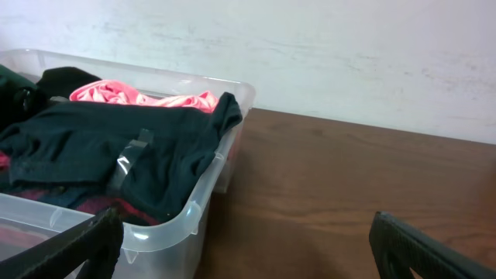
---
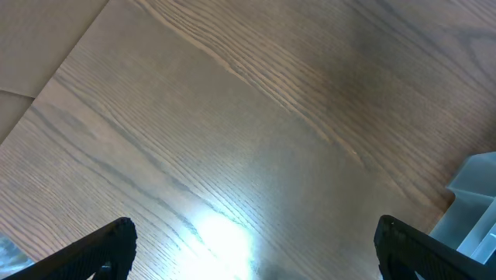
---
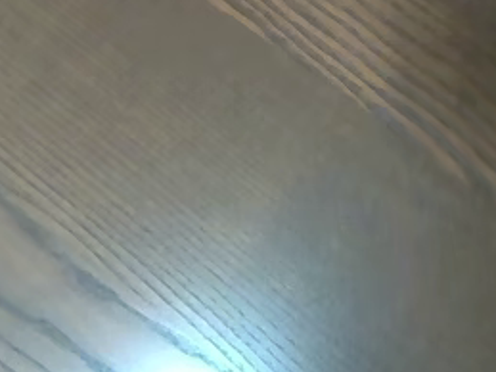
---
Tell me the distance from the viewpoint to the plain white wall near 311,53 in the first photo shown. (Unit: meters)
about 0.546 m
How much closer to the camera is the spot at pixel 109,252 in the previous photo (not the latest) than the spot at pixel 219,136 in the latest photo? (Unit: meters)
0.323 m
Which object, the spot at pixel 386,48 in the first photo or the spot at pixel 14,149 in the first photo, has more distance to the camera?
the spot at pixel 386,48 in the first photo
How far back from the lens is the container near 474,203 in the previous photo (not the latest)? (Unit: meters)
about 0.332 m
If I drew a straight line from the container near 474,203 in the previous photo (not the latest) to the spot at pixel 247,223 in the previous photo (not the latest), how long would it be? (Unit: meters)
about 0.311 m
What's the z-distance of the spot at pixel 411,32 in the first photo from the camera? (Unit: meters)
about 0.501 m
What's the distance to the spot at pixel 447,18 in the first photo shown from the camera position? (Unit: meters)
about 0.483 m
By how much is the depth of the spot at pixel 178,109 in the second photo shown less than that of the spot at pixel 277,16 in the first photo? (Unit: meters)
0.107 m
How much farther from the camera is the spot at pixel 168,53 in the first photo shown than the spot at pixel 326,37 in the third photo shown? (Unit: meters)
0.190 m
